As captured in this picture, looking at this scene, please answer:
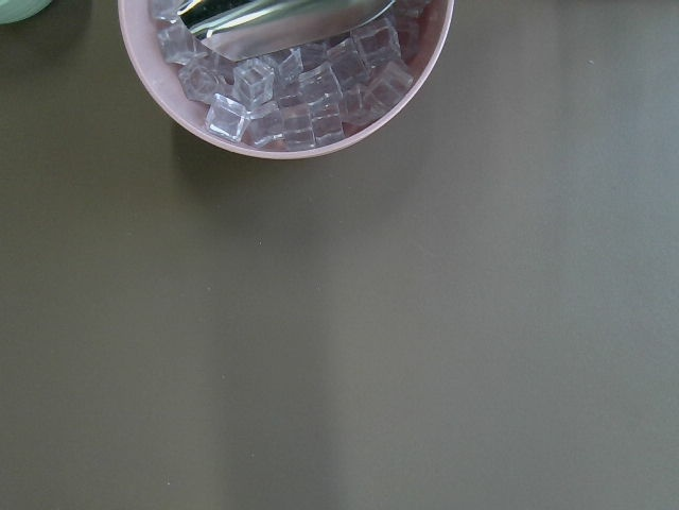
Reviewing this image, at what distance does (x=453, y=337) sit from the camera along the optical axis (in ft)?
1.219

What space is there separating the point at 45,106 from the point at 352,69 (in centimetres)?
25.6

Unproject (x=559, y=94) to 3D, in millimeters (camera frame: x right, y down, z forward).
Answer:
(164, -120, 369)

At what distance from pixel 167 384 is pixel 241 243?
0.408ft

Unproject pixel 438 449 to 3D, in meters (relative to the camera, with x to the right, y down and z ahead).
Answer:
(0.074, 0.149, 0.371)

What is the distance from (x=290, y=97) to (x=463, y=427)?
27.0cm

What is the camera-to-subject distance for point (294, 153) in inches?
11.20

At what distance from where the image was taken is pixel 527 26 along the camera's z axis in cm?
37.0

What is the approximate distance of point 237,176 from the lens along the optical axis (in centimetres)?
38.3

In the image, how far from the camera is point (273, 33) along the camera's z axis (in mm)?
305

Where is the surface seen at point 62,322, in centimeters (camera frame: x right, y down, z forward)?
(-22.2, 5.5, 39.0)

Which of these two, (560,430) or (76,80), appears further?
(76,80)

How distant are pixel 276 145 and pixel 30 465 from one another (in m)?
0.324

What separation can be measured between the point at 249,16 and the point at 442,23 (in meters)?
0.116

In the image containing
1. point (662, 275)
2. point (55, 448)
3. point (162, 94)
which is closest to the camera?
point (162, 94)

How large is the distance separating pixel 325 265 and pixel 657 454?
0.931 ft

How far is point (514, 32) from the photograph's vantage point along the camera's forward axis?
37.1cm

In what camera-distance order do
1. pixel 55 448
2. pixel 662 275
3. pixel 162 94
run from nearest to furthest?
pixel 162 94
pixel 662 275
pixel 55 448

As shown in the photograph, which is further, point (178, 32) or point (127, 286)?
point (127, 286)

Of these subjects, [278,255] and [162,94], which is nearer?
[162,94]

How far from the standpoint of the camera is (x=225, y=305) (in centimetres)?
38.2

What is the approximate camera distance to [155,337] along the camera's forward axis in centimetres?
38.5

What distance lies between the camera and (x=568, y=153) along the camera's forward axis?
1.207 feet
